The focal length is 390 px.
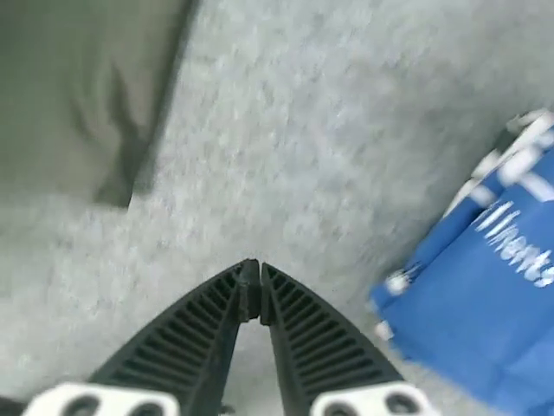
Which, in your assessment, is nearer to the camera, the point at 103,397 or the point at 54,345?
the point at 103,397

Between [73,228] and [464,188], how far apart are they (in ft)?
0.812

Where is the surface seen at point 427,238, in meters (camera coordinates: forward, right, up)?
(0.236, 0.085, -0.018)

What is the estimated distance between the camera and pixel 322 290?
264 millimetres

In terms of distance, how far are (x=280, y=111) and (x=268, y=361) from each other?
0.563 feet

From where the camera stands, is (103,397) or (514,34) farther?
(514,34)

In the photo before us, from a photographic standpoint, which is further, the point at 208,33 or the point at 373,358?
the point at 208,33

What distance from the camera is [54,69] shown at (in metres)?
0.220

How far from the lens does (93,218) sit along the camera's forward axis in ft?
0.803

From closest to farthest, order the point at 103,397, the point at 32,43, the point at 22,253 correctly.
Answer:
the point at 103,397 < the point at 32,43 < the point at 22,253

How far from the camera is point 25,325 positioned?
26.1 centimetres

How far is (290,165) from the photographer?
0.243 meters

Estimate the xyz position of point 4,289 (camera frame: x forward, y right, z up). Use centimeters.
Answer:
(25.4, -18.3, -5.2)

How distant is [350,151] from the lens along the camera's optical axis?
0.242m

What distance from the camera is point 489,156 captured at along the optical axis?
24.4 centimetres

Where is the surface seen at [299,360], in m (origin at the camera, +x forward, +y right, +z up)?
(0.089, 0.003, -0.035)

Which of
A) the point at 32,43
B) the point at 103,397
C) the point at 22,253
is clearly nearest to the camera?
the point at 103,397

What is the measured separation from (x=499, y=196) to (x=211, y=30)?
0.186 metres

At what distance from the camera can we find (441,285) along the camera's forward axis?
0.719 feet

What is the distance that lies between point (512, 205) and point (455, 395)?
0.164 metres

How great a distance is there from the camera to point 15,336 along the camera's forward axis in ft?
0.861

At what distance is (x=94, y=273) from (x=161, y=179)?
3.04 inches

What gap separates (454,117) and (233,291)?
190 mm
